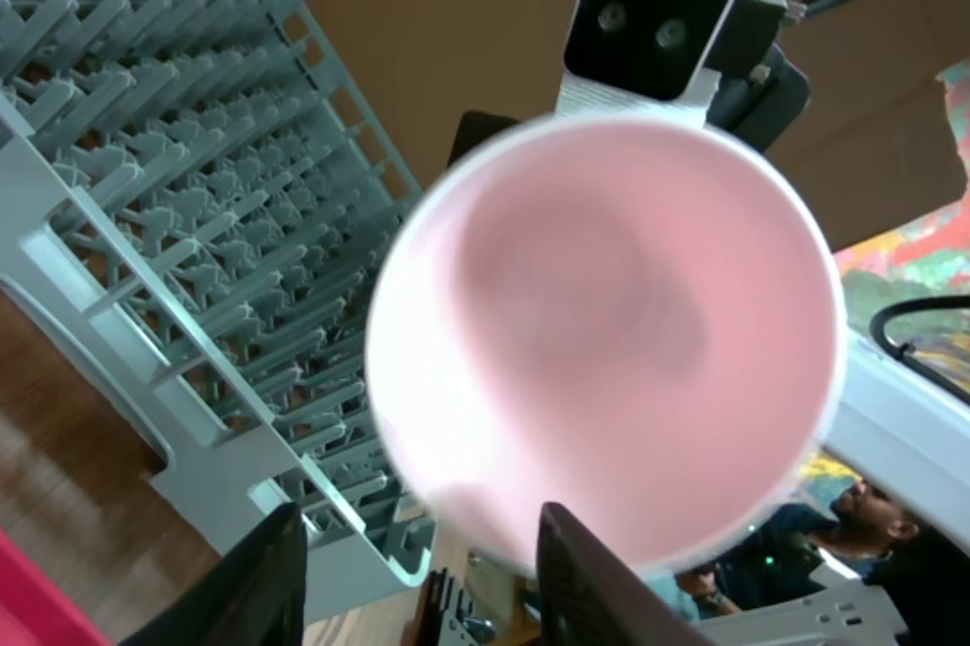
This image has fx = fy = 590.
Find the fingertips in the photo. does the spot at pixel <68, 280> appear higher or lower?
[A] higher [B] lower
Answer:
[A] higher
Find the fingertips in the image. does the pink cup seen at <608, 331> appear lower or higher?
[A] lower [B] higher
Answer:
[B] higher
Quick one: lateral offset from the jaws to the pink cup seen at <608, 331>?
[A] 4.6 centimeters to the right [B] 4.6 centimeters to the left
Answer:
[A] 4.6 centimeters to the right
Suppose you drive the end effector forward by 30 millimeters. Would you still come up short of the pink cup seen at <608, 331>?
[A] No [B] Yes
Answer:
[B] Yes
